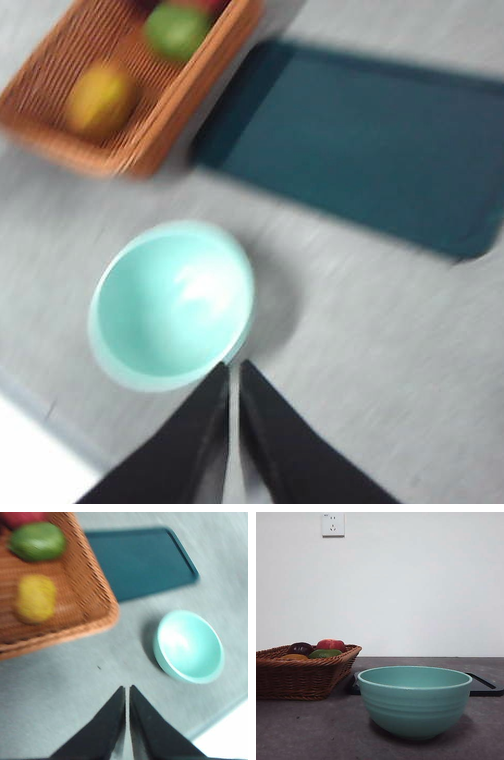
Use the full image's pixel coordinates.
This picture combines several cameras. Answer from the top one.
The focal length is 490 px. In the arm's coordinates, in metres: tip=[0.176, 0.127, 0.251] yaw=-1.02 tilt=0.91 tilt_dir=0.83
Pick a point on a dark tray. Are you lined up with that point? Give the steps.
Dark tray: at (376, 143)
Where the gripper would land, going straight down: (351, 468)
Error right in the image ~ 0.048 m
Error up in the image ~ 0.244 m
Image right, in the arm's axes = (cos(yaw), sin(yaw)) = (cos(-1.02), sin(-1.02)) = (0.523, -0.852)
Image up, in the arm's axes = (-sin(yaw), cos(yaw)) = (0.852, 0.523)
Move = error right * image right + error up * image up = 0.048 * (0.523, -0.852) + 0.244 * (0.852, 0.523) = (0.233, 0.087) m
Target = tip + move = (0.176, 0.127) + (0.233, 0.087) = (0.409, 0.214) m
Length of the move = sqrt(0.233**2 + 0.087**2) = 0.249 m
Lined up (within 0.02 m)? 0.249 >= 0.02, so no
